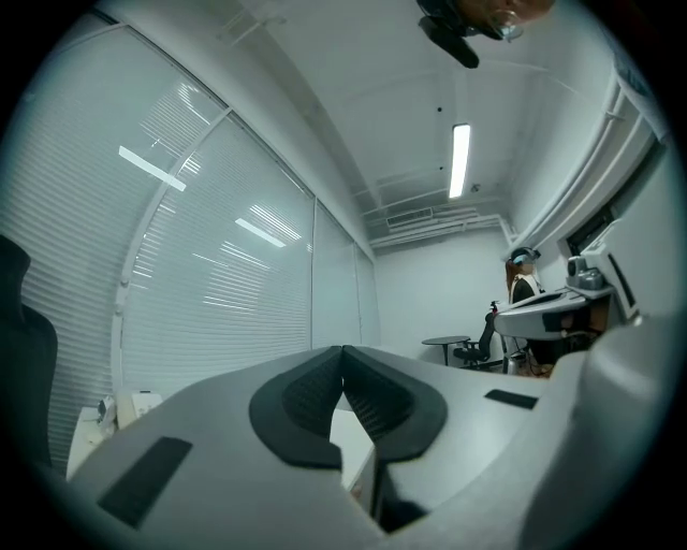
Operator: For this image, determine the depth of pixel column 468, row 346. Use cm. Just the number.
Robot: 241
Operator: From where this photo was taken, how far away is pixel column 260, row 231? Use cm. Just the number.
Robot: 93
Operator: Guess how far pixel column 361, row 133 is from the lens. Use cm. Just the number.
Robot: 182
